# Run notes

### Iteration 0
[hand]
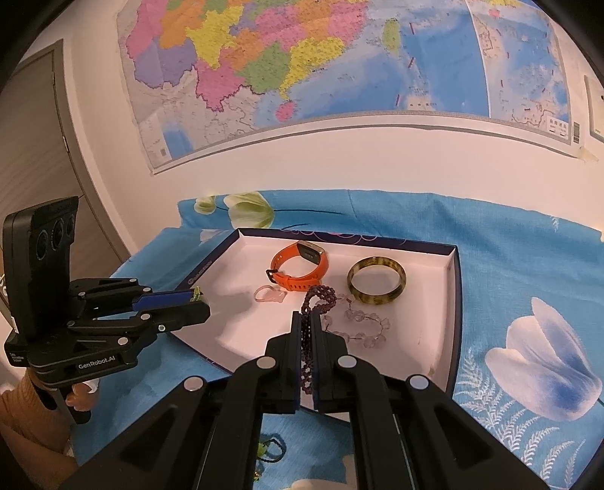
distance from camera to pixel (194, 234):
44.0 cm
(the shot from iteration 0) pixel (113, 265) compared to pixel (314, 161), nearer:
pixel (314, 161)
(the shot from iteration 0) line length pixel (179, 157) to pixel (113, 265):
103.3 cm

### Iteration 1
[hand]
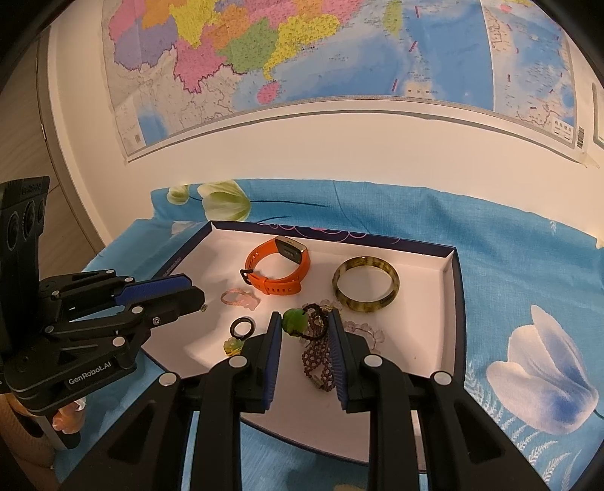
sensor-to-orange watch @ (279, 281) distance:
20.7 cm
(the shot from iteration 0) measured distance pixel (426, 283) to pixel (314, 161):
23.4 cm
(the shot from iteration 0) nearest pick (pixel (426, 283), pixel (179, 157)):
pixel (426, 283)

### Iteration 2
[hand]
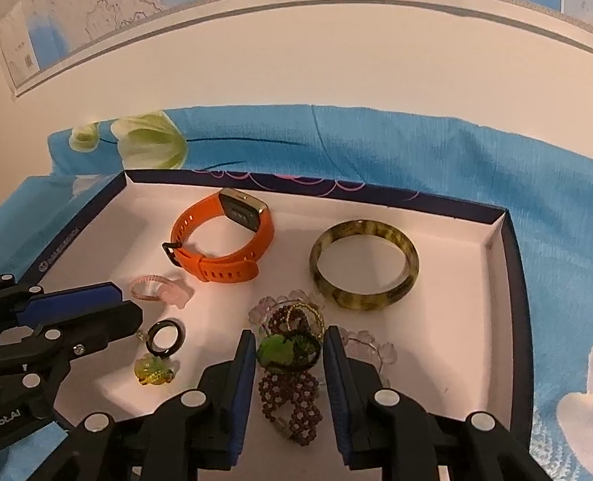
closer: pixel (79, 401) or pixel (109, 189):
pixel (79, 401)
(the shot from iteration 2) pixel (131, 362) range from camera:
14.9 cm
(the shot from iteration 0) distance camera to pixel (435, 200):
26.0 cm
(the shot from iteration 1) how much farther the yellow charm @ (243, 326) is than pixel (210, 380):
12.9 cm
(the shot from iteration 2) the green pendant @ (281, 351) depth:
11.9 cm
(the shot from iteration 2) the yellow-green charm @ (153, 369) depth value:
13.8 cm
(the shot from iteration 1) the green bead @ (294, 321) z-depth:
12.1 cm
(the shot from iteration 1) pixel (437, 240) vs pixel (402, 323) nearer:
pixel (402, 323)
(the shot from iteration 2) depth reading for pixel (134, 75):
30.0 cm
